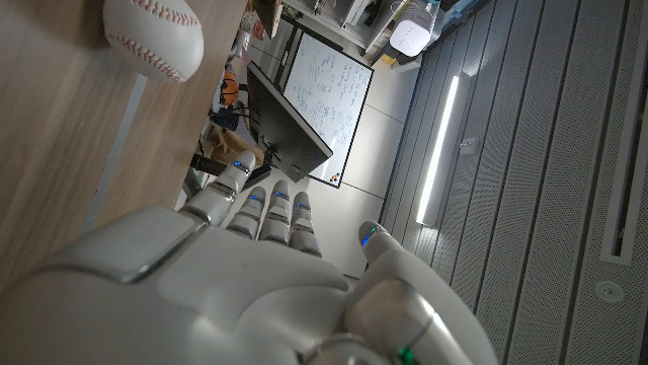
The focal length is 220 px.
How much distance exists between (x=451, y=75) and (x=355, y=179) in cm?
130.3

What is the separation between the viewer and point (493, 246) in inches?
53.19

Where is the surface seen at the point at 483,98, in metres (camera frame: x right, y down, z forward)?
(1.270, -0.638, 1.739)

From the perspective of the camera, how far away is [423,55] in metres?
2.651

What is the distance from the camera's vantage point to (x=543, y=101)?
1333 millimetres

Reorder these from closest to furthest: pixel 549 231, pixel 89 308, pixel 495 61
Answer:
pixel 89 308, pixel 549 231, pixel 495 61

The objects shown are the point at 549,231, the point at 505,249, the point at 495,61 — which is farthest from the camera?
the point at 495,61

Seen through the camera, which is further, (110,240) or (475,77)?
(475,77)

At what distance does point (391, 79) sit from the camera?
8.555 ft

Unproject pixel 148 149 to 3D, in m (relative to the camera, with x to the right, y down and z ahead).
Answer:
(-0.238, -0.049, 0.312)

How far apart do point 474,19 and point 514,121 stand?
124.3 cm

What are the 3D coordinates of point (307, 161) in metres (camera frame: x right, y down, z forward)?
(-0.048, -0.094, 0.869)

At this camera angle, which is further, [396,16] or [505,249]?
[396,16]

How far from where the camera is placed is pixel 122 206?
29.4 centimetres

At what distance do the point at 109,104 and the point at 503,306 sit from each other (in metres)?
1.695

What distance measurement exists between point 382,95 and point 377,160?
69.4 cm

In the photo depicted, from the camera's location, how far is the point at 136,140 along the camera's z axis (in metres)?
0.279

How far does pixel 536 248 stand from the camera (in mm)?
1160

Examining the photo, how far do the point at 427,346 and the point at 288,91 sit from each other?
2.204m

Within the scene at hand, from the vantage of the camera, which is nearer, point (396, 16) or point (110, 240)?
point (110, 240)

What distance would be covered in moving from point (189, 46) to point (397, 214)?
231.1cm

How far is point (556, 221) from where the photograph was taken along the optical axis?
3.669ft

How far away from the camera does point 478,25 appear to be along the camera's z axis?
2.015 m
